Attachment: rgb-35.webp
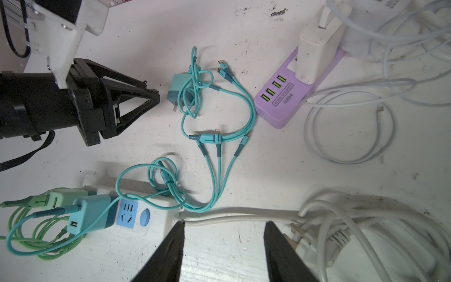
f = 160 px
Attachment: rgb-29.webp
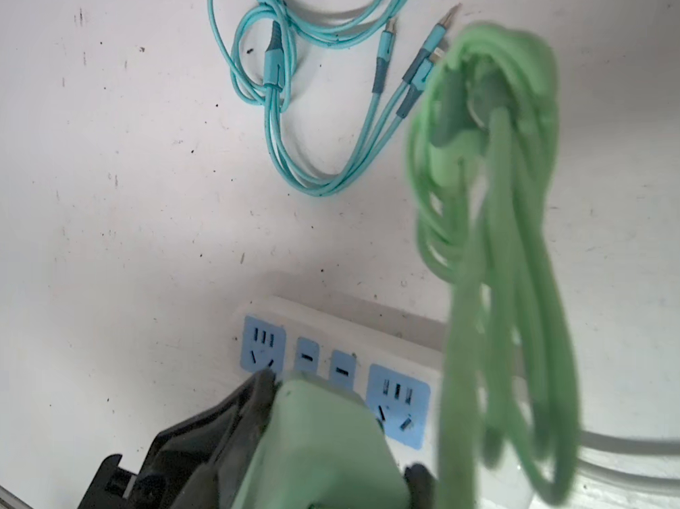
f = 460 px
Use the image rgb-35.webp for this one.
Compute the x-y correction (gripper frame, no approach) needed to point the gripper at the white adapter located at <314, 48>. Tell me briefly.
Just 8.6 cm right and 9.1 cm up.
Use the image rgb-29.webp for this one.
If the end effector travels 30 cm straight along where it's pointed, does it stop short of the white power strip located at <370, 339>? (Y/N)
N
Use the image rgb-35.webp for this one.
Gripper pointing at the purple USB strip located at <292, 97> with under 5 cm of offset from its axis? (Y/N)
N
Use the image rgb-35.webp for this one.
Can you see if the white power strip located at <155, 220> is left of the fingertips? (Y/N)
Y
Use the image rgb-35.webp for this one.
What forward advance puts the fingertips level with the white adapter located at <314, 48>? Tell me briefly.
10.4 cm along the approach axis.
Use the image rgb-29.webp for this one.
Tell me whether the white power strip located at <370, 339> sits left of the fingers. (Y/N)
N
